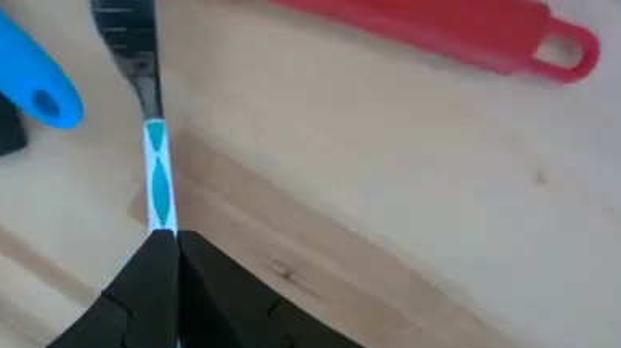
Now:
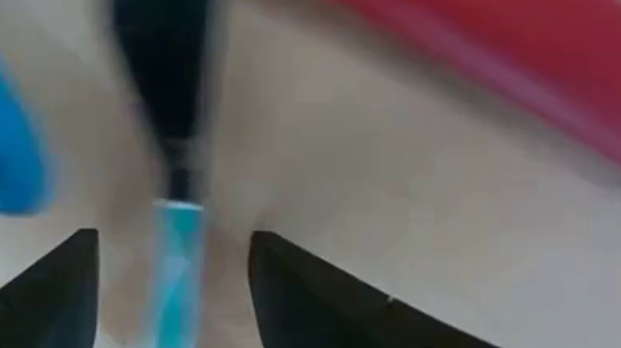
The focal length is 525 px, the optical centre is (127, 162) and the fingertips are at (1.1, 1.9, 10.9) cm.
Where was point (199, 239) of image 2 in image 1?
[164, 139]
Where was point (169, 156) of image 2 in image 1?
[138, 93]
